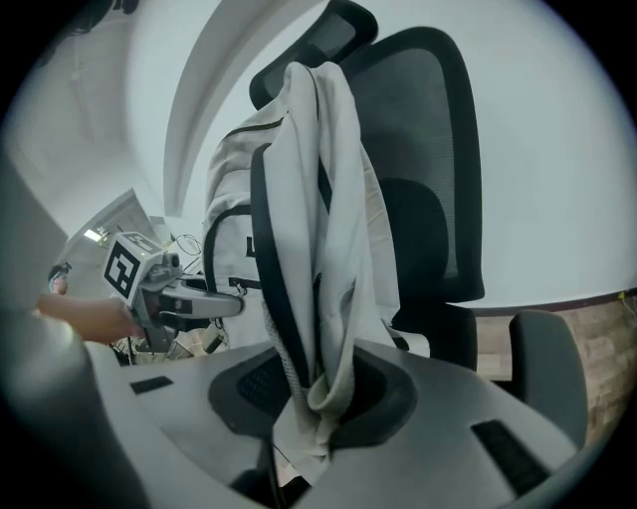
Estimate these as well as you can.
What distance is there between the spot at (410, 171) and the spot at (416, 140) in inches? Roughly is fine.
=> 2 in
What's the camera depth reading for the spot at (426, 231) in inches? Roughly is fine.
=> 8 in
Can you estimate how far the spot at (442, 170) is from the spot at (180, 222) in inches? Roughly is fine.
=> 89 in
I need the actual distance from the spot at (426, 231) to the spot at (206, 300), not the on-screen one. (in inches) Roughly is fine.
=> 13 in
